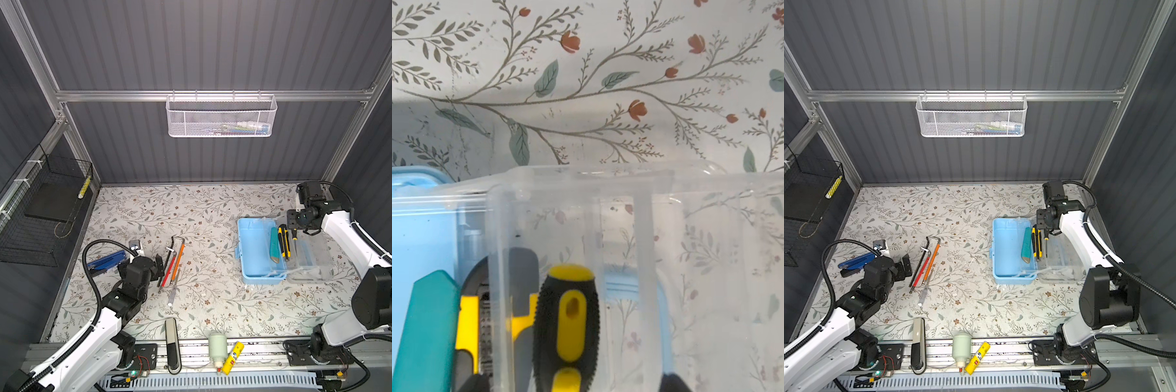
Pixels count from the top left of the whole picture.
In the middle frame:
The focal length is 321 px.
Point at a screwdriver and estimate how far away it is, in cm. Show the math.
Position in the image: (567, 322)
Endpoints: (535, 382), (589, 385)
Size in the image = √((589 − 535)² + (385 − 382)²) = 54 px
True size ≈ 2.0 cm
Depth = focal length × true size / size in the image = 321 × 2.0 / 54 = 11.9 cm
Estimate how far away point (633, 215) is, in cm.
25.4
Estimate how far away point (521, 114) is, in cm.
25.2
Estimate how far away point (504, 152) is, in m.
0.249
